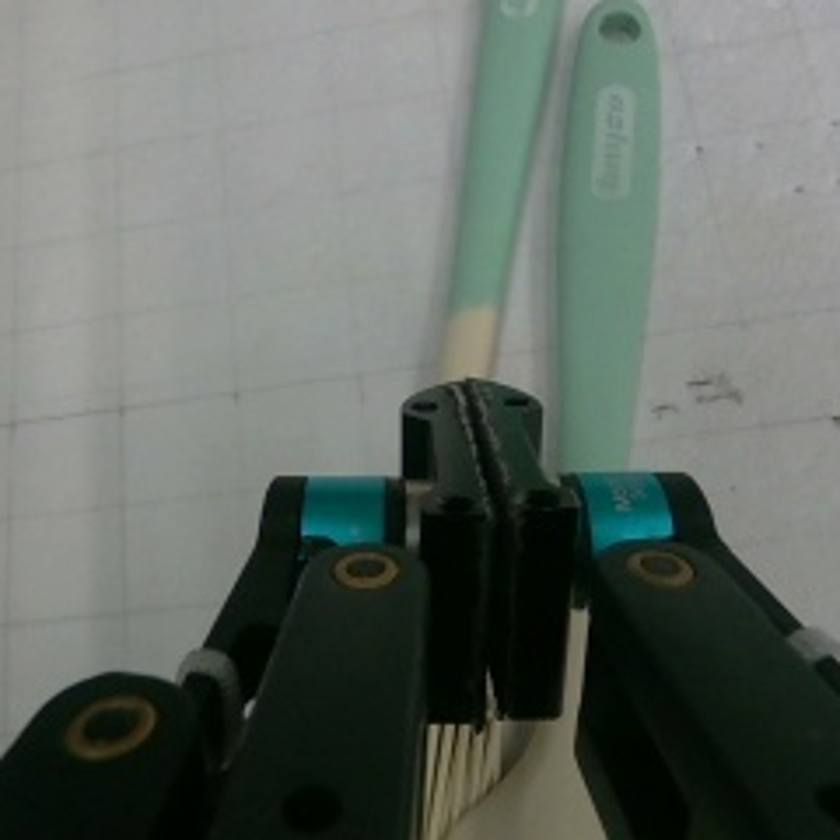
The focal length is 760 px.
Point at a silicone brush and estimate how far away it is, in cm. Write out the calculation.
Position in the image: (491, 159)
Opposite edges: (462, 183), (528, 192)
Apparent span = √((528 − 462)² + (192 − 183)²) = 67 px
Physical span ≈ 1.3 cm
Depth = focal length × physical span / apparent span = 760 × 1.3 / 67 = 14.7 cm
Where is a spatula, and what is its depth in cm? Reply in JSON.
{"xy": [603, 211], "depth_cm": 14.2}
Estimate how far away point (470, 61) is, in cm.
16.0
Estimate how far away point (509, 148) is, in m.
0.148
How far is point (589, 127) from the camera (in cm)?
14.6
